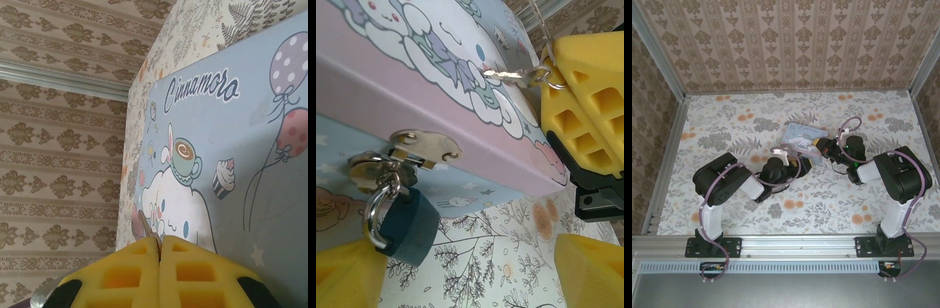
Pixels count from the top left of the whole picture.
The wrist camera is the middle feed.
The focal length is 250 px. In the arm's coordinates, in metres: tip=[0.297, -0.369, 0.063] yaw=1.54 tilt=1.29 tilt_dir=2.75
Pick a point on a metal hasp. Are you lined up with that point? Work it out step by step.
Metal hasp: pixel (423, 146)
Spot straight below the gripper: (396, 266)
Error right in the picture ≈ -0.042 m, ignoring height (the point only appears right of the landing spot because of the viewpoint)
Error up in the picture ≈ 0.011 m
Picture right, in the arm's axes = (cos(yaw), sin(yaw)) = (cos(1.54), sin(1.54)) = (0.031, 1.000)
Picture up, in the arm's axes = (-sin(yaw), cos(yaw)) = (-1.000, 0.031)
Move = error right × picture right + error up × picture up = -0.042 × (0.031, 1.000) + 0.011 × (-1.000, 0.031) = (-0.012, -0.042) m
Target = tip + move = (0.297, -0.369) + (-0.012, -0.042) = (0.285, -0.411) m
Length of the move = √((-0.012)² + (-0.042)²) = 0.044 m
Lined up (within 0.02 m)? 0.044 ≥ 0.02, so no
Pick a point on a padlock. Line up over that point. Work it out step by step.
Padlock: pixel (407, 224)
Spot straight below the gripper: (396, 266)
Error right in the picture ≈ -0.026 m, ignoring height (the point only appears right of the landing spot because of the viewpoint)
Error up in the picture ≈ 0.001 m
Picture right, in the arm's axes = (cos(yaw), sin(yaw)) = (cos(1.54), sin(1.54)) = (0.031, 1.000)
Picture up, in the arm's axes = (-sin(yaw), cos(yaw)) = (-1.000, 0.031)
Move = error right × picture right + error up × picture up = -0.026 × (0.031, 1.000) + 0.001 × (-1.000, 0.031) = (-0.002, -0.026) m
Target = tip + move = (0.297, -0.369) + (-0.002, -0.026) = (0.295, -0.395) m
Length of the move = √((-0.002)² + (-0.026)²) = 0.026 m
Lined up before the move (within 0.02 m)? 0.026 ≥ 0.02, so no
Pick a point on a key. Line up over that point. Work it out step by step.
Key: pixel (512, 76)
Spot straight below the gripper: (396, 266)
Error right in the picture ≈ -0.015 m, ignoring height (the point only appears right of the landing spot because of the viewpoint)
Error up in the picture ≈ 0.057 m
Picture right, in the arm's axes = (cos(yaw), sin(yaw)) = (cos(1.54), sin(1.54)) = (0.031, 1.000)
Picture up, in the arm's axes = (-sin(yaw), cos(yaw)) = (-1.000, 0.031)
Move = error right × picture right + error up × picture up = -0.015 × (0.031, 1.000) + 0.057 × (-1.000, 0.031) = (-0.057, -0.013) m
Target = tip + move = (0.297, -0.369) + (-0.057, -0.013) = (0.240, -0.382) m
Length of the move = √((-0.057)² + (-0.013)²) = 0.058 m
Lined up before the move (within 0.02 m)? 0.058 ≥ 0.02, so no
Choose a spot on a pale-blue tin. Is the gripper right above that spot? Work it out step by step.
Pale-blue tin: pixel (355, 77)
Spot straight below the gripper: (396, 266)
Error right in the picture ≈ -0.066 m
Error up in the picture ≈ 0.007 m
Picture right, in the arm's axes = (cos(yaw), sin(yaw)) = (cos(1.54), sin(1.54)) = (0.031, 1.000)
Picture up, in the arm's axes = (-sin(yaw), cos(yaw)) = (-1.000, 0.031)
Move = error right × picture right + error up × picture up = -0.066 × (0.031, 1.000) + 0.007 × (-1.000, 0.031) = (-0.009, -0.066) m
Target = tip + move = (0.297, -0.369) + (-0.009, -0.066) = (0.288, -0.435) m
Length of the move = √((-0.009)² + (-0.066)²) = 0.067 m
Lined up (within 0.02 m)? 0.067 ≥ 0.02, so no
